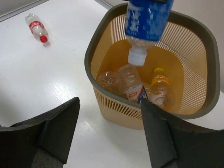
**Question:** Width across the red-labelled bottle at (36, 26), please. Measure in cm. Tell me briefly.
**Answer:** Roughly 6.2 cm.

